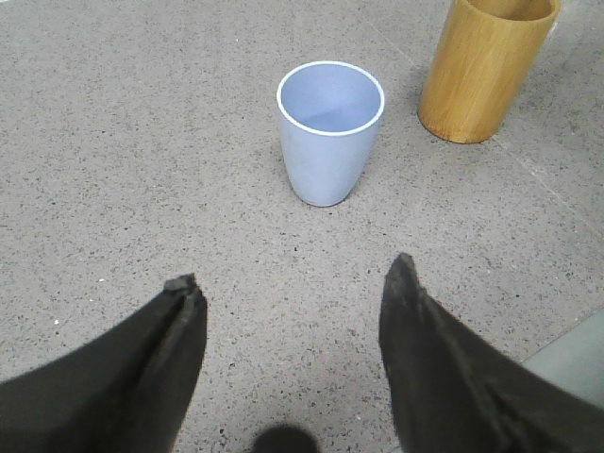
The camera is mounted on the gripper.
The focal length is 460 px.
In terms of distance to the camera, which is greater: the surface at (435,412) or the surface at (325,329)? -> the surface at (325,329)
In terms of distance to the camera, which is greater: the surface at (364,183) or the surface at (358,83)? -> the surface at (364,183)
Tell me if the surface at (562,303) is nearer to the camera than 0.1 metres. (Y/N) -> N
